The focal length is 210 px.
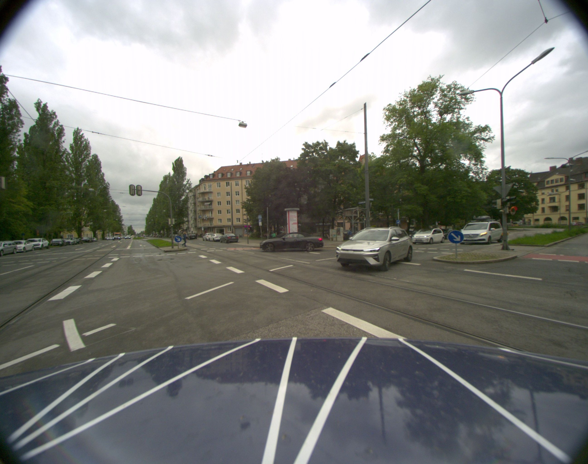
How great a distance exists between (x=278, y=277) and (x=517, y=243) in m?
17.7

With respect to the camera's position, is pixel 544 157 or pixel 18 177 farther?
pixel 18 177

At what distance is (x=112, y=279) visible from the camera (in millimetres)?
7738

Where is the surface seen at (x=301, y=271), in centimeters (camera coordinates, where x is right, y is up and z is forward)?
(25, -140, 765)

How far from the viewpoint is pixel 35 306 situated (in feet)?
16.4

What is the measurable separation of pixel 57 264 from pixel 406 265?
757 inches

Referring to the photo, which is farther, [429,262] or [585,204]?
[585,204]

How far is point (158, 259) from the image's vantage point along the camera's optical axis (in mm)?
13582

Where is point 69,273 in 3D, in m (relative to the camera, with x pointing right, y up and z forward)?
(-10.09, -1.74, 9.23)

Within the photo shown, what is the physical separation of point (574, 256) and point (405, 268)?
9.06 metres

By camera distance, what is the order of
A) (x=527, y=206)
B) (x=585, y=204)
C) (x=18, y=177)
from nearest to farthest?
1. (x=18, y=177)
2. (x=527, y=206)
3. (x=585, y=204)

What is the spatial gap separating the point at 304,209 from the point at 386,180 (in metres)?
15.6

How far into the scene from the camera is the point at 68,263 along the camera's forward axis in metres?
12.4

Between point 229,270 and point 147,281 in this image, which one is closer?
point 147,281

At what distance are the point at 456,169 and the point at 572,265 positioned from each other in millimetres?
31687

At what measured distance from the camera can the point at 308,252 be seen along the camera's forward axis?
1461cm

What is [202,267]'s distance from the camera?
9.83m

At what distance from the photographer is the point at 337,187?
29.4 metres

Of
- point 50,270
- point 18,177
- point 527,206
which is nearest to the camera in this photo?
point 50,270

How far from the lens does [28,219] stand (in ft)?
128

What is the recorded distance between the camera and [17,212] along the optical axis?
1500 inches

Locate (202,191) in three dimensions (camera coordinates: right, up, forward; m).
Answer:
(-29.00, 13.27, 64.46)

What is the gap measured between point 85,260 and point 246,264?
12168 mm
